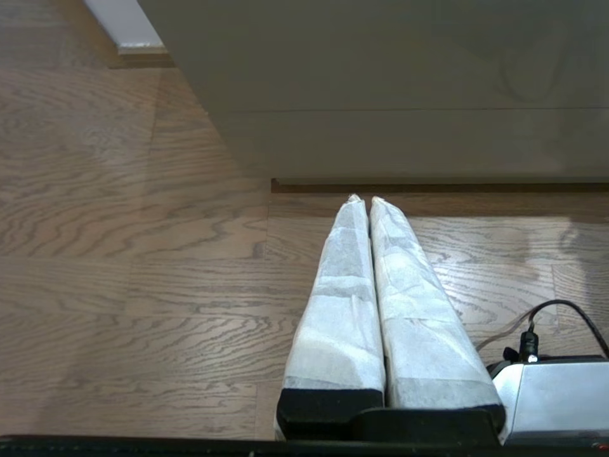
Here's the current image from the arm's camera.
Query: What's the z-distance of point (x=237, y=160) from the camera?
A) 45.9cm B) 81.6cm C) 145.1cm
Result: B)
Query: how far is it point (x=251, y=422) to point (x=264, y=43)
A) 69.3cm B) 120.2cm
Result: A)
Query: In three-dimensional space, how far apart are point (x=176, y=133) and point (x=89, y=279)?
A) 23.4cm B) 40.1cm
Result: B)
